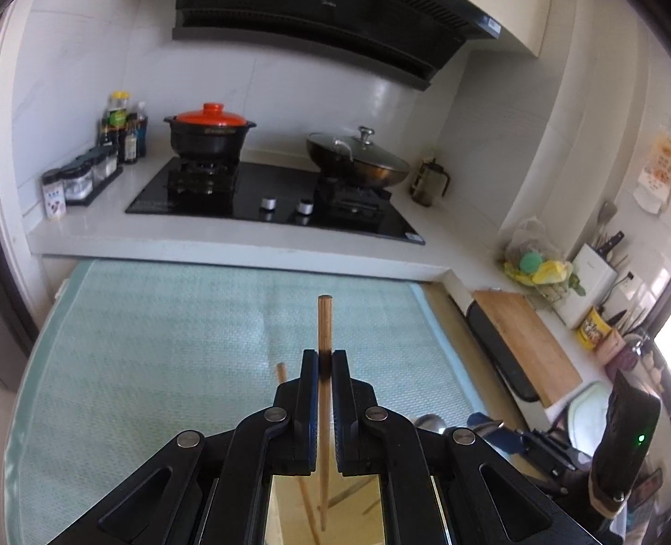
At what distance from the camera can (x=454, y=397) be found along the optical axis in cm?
43.6

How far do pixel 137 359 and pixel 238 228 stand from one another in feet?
1.074

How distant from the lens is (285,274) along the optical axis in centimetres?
56.3

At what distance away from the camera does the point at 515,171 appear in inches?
27.97

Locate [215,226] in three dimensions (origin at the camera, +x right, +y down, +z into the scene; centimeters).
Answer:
(-24.4, -9.7, 53.3)

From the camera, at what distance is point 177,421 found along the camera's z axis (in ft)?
0.907

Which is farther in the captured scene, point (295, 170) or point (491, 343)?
point (295, 170)

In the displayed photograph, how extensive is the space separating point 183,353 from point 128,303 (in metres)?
0.146

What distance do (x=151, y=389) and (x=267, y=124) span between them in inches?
35.62

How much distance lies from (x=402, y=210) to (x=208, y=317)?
0.723 meters

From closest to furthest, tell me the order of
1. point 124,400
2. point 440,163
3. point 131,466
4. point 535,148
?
point 131,466 → point 124,400 → point 535,148 → point 440,163

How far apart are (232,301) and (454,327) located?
47.8cm

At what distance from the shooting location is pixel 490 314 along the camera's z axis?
21.57 inches

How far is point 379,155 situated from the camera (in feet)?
2.336

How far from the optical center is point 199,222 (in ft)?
1.736

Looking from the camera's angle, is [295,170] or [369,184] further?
[295,170]

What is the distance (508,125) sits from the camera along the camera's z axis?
28.05 inches

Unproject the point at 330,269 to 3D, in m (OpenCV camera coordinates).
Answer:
(-0.011, -0.007, 0.596)

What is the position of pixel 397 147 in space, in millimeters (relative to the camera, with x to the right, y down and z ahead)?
(254, -509, 1049)

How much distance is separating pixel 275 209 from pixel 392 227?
0.325 meters

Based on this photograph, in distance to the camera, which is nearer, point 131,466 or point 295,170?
point 131,466

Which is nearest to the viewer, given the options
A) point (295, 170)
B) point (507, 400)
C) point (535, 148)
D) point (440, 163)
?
point (507, 400)

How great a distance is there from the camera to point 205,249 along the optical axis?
0.492 m
